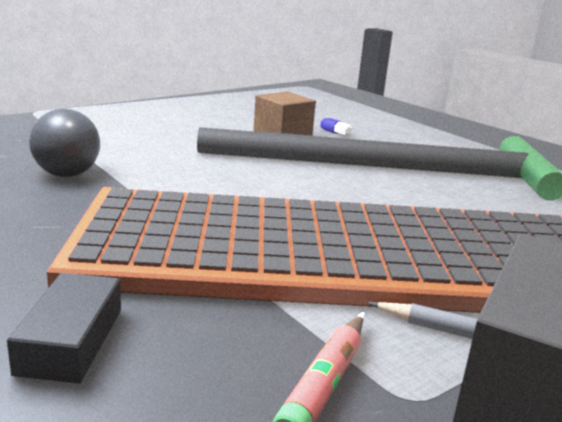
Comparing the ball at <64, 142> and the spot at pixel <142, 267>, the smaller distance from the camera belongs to the spot at pixel <142, 267>.
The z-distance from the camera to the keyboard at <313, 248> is 0.392 m.
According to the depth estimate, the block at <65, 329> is 0.285 m from the camera.
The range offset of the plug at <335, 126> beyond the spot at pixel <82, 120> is 0.192 m.
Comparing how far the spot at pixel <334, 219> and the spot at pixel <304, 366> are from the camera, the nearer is the spot at pixel <304, 366>.
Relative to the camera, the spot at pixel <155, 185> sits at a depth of 0.513 m.
